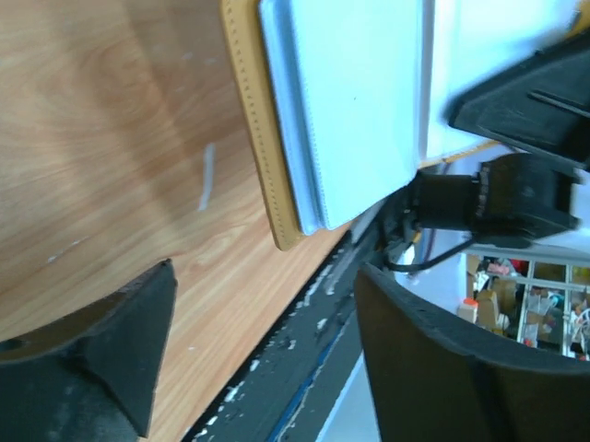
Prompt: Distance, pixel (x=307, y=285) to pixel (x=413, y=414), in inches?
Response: Estimated: 7.9 inches.

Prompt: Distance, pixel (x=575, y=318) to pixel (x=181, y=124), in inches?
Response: Estimated: 201.6 inches.

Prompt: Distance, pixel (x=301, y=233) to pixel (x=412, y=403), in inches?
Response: Estimated: 3.3 inches.

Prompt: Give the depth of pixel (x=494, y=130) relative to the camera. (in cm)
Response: 19.1 centimeters or so.

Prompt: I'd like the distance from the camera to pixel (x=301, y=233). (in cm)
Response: 16.6 centimeters from the camera.

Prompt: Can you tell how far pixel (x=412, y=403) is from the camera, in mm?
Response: About 95 millimeters.

